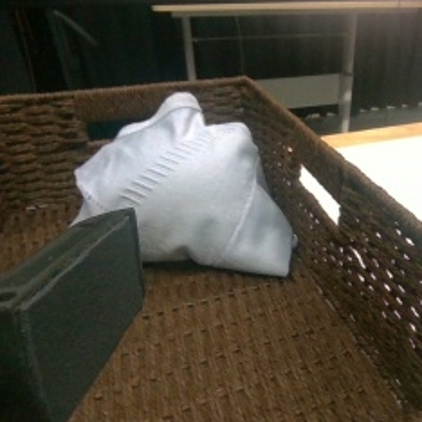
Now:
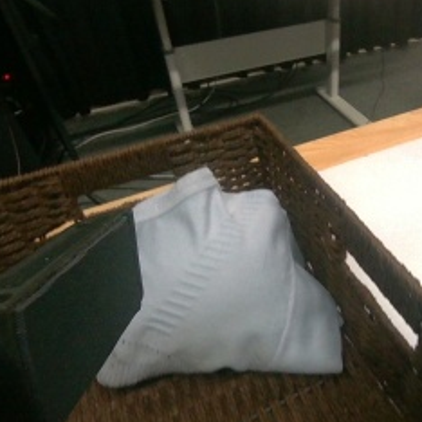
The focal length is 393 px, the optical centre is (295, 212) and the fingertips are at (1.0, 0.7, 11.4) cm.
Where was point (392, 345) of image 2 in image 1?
[326, 234]
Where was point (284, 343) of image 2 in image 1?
[237, 235]
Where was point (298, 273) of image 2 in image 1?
[259, 189]
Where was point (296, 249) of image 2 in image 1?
[261, 176]
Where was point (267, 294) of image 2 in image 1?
[227, 188]
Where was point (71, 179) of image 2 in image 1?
[83, 104]
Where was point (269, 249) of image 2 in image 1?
[235, 158]
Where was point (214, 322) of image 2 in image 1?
[178, 199]
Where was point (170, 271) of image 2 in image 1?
[148, 155]
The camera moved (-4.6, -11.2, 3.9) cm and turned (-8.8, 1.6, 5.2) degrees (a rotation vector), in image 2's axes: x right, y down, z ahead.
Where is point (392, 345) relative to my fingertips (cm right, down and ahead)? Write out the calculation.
In image 1: (326, 234)
Lens distortion: small
With the camera's turn undone = (326, 234) rotated by (8.8, -1.6, -5.2) degrees = (314, 171)
Parallax in y = 171 − 345 = -174 px
Pixels from centre = 171 − 212 = -41 px
Depth = (focal length × move down − pixels from centre × move ahead) / parallax = (393 × (-11.2) − (-41) × 3.9) / (-174) = (-4401.6 − (-159.9)) / (-174) = -4241.7 / (-174) = 24.4 cm
Right of the camera = (x − centre x) × depth / focal length = (392 − 295) × 24.4 / 393 = 6.0 cm
Down from the camera = (y − centre y) × depth / focal length = (345 − 212) × 24.4 / 393 = 8.3 cm
From the fingertips = (right, down, depth) − fingertips = (6.0, 8.3, 24.4) − (1.0, 0.7, 11.4) = (5.0, 7.6, 13.0) cm
Between the fingers? no
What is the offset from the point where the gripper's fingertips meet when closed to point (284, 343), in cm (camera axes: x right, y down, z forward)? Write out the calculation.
In image 1: (237, 235)
Lens distortion: small
With the camera's turn undone = (237, 235) rotated by (8.8, -1.6, -5.2) degrees = (225, 180)
Parallax in y = 180 − 343 = -163 px
Pixels from centre = 180 − 212 = -32 px
Depth = (focal length × move down − pixels from centre × move ahead) / parallax = (393 × (-11.2) − (-32) × 3.9) / (-163) = (-4401.6 − (-124.8)) / (-163) = -4276.8 / (-163) = 26.2 cm
Right of the camera = (x − centre x) × depth / focal length = (284 − 295) × 26.2 / 393 = -0.7 cm
Down from the camera = (y − centre y) × depth / focal length = (343 − 212) × 26.2 / 393 = 8.7 cm
From the fingertips = (right, down, depth) − fingertips = (-0.7, 8.7, 26.2) − (1.0, 0.7, 11.4) = (-1.7, 8.0, 14.8) cm
Between the fingers? no
